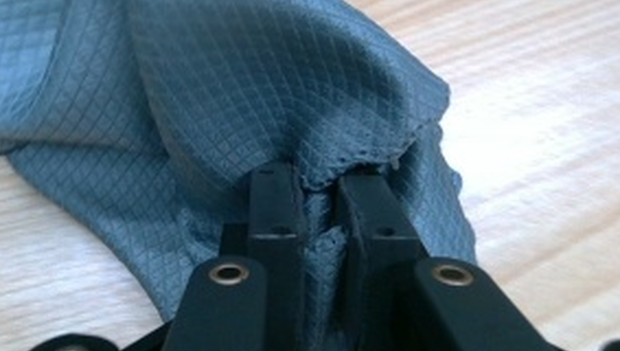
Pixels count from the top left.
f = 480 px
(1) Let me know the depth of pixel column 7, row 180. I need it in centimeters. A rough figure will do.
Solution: The depth is 12 cm.
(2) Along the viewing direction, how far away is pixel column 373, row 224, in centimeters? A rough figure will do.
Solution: The camera is 8 cm from pixel column 373, row 224.
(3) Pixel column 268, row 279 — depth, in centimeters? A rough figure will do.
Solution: I'd estimate 7 cm.
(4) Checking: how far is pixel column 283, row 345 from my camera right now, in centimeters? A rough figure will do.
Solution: Its depth is about 7 cm.
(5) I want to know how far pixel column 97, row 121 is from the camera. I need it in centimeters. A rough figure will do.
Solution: About 9 cm from the camera.
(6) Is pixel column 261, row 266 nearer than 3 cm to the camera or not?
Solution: No
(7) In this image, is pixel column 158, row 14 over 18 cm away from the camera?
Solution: No
